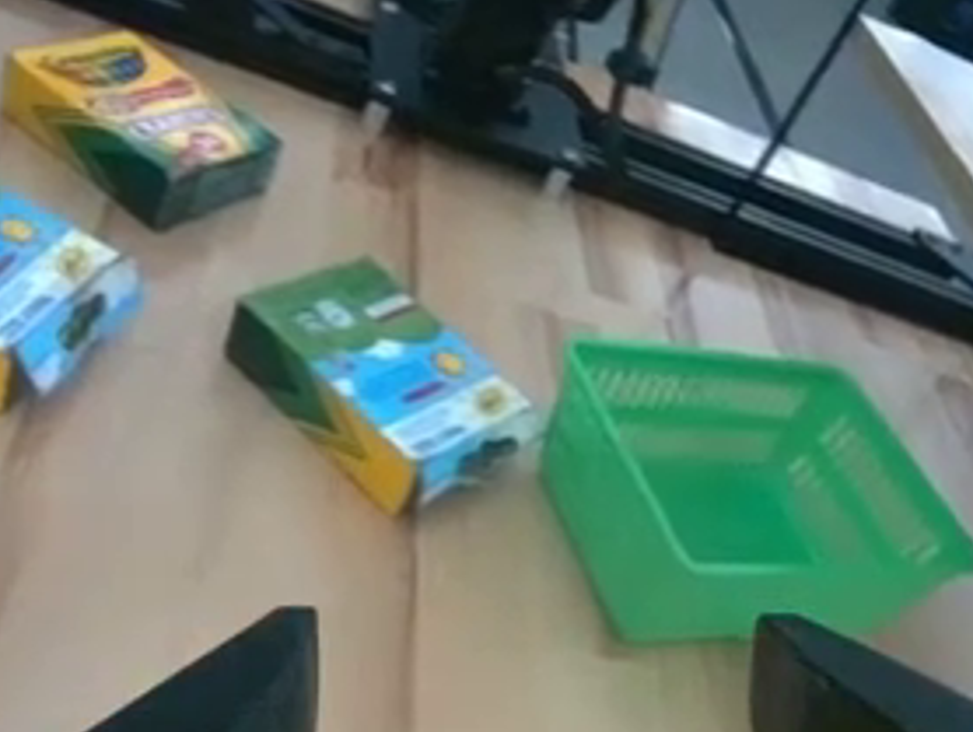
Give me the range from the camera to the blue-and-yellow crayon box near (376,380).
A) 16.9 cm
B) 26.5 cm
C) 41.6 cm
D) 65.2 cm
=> C
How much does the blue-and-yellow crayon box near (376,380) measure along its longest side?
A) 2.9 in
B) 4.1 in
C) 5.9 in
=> B
